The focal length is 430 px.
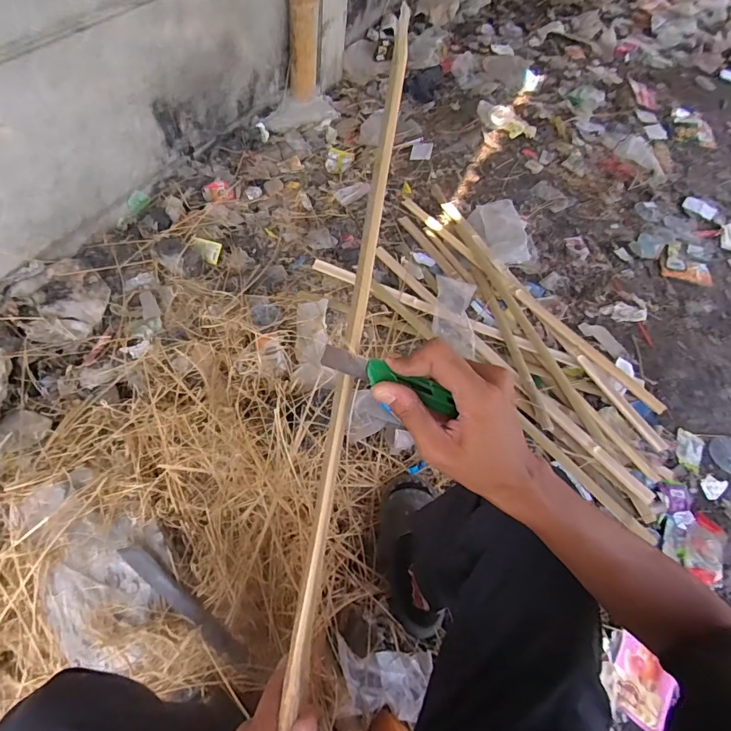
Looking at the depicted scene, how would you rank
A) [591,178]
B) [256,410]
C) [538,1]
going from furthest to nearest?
[538,1]
[591,178]
[256,410]

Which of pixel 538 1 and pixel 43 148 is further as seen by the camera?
pixel 538 1

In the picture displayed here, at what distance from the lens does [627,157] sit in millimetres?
1539

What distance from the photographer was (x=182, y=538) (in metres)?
0.738

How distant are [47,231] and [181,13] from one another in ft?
2.116

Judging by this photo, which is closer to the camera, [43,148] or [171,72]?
[43,148]

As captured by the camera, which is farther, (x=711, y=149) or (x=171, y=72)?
(x=711, y=149)

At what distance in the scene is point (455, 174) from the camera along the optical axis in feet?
4.818

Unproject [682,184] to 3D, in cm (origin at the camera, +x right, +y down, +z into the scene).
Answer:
(105.1, -60.2, 149.9)

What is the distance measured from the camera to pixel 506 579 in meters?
0.455

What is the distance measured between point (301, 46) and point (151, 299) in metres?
1.031

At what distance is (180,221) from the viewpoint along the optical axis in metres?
1.224

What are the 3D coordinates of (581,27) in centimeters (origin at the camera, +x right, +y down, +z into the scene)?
(93.0, -146.6, 194.8)

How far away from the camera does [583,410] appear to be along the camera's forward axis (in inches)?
41.02

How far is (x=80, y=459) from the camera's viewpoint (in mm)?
765

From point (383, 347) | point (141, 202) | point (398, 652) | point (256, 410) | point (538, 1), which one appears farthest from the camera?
point (538, 1)

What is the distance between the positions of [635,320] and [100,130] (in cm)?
144.1

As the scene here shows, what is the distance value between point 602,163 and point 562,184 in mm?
192

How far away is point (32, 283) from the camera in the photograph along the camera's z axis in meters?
1.003

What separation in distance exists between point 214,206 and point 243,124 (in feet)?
1.199

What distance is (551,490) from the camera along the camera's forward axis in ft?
1.139

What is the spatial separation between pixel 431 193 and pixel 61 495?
1.284 m

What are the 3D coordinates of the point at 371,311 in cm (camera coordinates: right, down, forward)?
(1.3, -14.3, 116.9)
